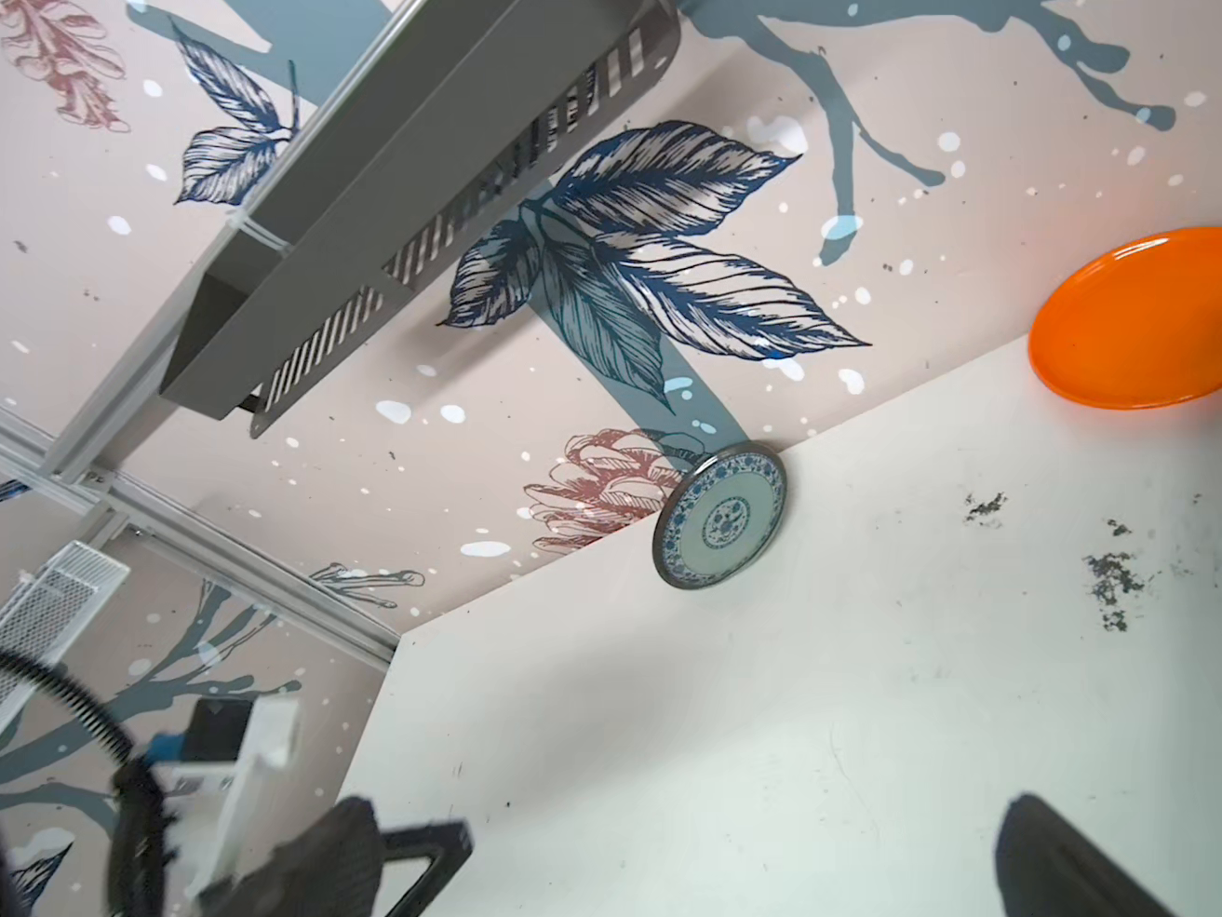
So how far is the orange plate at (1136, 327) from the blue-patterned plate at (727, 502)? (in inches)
13.5 in or so.
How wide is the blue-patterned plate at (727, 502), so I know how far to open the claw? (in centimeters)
15.0 cm or so.
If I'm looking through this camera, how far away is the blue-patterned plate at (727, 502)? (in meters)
Looks like 0.601 m.
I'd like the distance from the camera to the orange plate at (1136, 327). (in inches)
I'd say 17.1 in.
